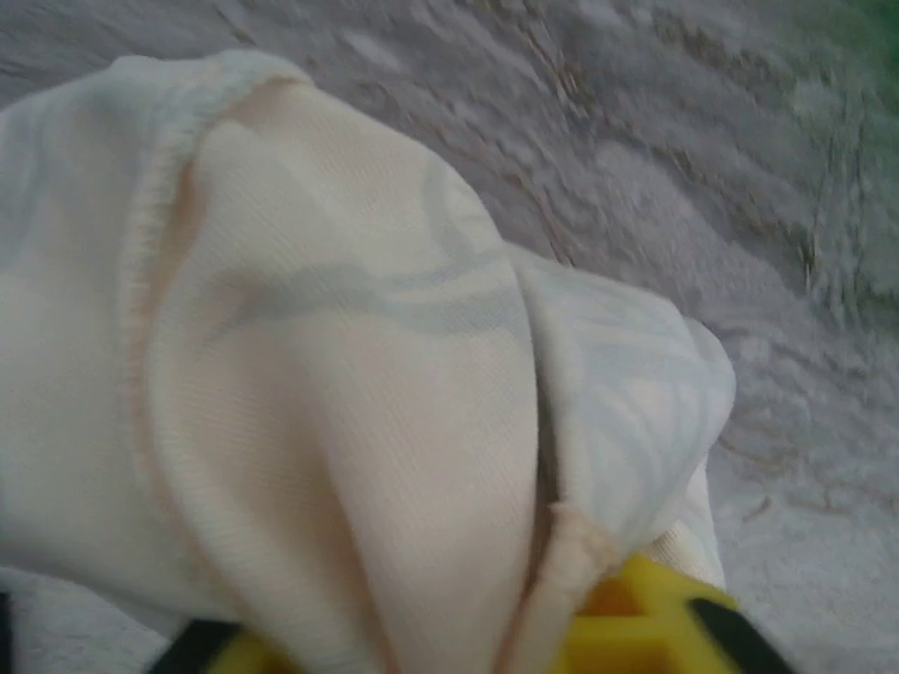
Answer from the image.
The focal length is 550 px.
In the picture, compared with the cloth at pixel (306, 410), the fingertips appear lower.
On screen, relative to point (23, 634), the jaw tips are higher.
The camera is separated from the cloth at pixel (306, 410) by 2.4 inches.
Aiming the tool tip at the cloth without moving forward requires 0.7 inches left and 1.5 inches up.
